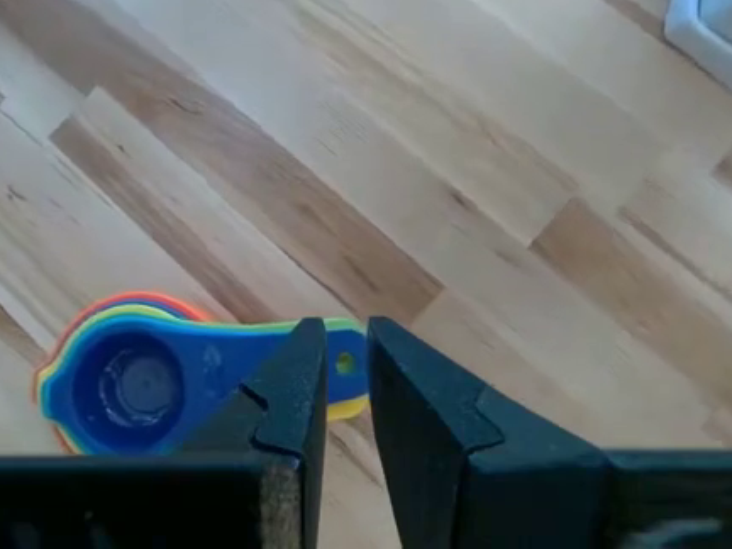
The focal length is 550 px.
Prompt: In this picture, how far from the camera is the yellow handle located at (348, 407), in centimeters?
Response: 23.5 cm

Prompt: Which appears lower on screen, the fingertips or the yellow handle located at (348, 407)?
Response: the yellow handle located at (348, 407)

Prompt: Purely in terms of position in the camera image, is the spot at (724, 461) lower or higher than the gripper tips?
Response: lower

